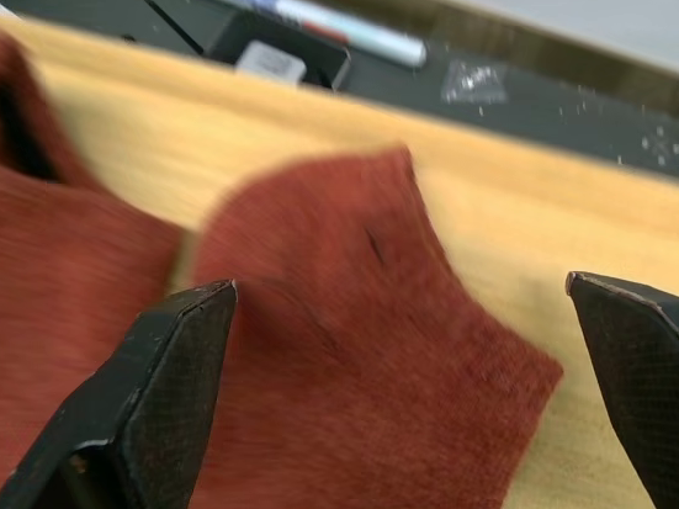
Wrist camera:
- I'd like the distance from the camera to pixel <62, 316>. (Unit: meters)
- 0.106 meters.
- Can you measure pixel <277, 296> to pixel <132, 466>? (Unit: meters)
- 0.048 meters.
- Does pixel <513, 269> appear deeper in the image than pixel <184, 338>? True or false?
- True.
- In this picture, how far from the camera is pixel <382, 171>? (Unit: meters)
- 0.117 meters.
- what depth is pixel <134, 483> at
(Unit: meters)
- 0.065 meters.
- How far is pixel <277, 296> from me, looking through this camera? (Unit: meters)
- 0.106 meters.
